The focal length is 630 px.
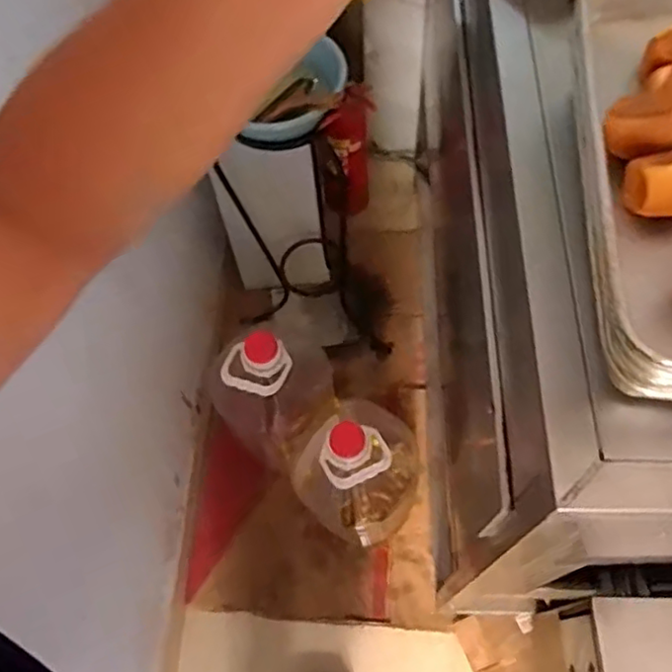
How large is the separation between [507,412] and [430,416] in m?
0.93

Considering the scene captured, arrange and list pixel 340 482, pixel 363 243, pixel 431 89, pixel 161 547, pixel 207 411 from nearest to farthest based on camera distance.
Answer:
1. pixel 340 482
2. pixel 161 547
3. pixel 207 411
4. pixel 431 89
5. pixel 363 243

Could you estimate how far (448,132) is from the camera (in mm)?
1688

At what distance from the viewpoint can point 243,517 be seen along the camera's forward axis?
4.624 feet

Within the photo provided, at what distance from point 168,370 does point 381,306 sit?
2.034 ft

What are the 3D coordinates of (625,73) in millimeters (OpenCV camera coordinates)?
(289, -262, 629)

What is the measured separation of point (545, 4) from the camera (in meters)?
0.77

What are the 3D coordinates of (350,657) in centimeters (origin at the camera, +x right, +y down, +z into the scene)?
(3.1, 70.0, 134.0)

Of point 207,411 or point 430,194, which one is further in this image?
point 430,194

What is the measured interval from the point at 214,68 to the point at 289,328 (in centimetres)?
142.6

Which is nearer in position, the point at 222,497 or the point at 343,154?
the point at 222,497

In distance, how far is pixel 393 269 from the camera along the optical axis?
5.883ft

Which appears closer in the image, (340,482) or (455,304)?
(340,482)

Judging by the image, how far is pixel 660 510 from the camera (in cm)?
45.6

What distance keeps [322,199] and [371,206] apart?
1.236 feet

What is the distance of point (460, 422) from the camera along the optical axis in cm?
154.9

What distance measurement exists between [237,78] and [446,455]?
4.446 feet

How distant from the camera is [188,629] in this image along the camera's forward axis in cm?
138.8

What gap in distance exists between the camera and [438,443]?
1.55 m

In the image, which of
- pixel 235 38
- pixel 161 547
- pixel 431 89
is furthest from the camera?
pixel 431 89

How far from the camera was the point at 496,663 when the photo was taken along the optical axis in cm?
132.7

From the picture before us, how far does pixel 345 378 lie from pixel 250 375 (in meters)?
0.54

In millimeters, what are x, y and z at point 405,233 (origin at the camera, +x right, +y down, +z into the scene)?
(202, -295, 1819)
